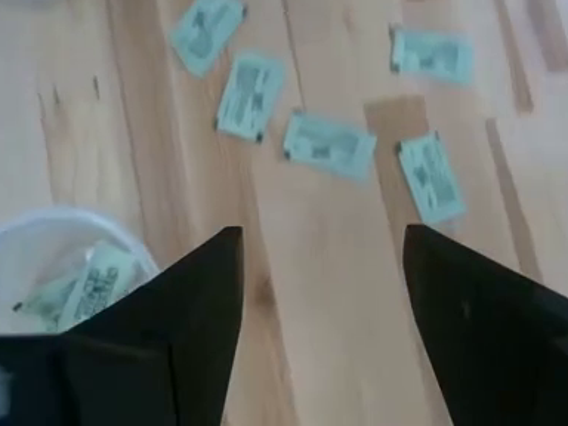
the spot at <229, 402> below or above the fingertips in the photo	Below
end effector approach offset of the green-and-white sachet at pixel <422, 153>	9 inches
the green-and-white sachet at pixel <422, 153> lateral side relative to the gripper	Right
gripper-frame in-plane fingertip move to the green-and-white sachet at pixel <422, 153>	Right by 3 inches and down by 2 inches
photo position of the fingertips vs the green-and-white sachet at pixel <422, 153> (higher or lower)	Lower
